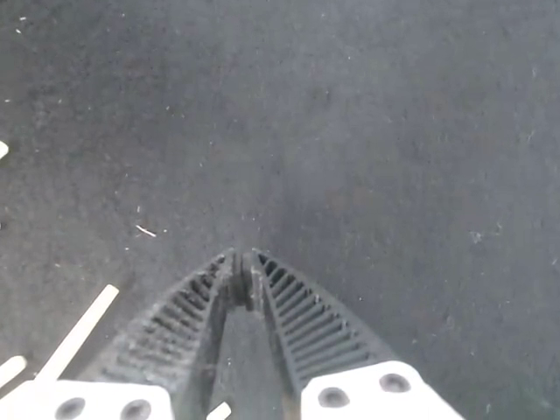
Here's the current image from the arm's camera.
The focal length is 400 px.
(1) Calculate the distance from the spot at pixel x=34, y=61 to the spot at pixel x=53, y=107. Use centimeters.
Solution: 2.0 cm
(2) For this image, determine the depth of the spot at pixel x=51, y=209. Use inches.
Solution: 5.8 in
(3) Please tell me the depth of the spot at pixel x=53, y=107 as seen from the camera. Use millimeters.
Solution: 153 mm
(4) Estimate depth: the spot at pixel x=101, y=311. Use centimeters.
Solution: 14.6 cm
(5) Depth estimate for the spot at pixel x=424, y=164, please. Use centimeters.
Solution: 17.0 cm
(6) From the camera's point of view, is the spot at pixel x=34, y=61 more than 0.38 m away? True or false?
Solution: false
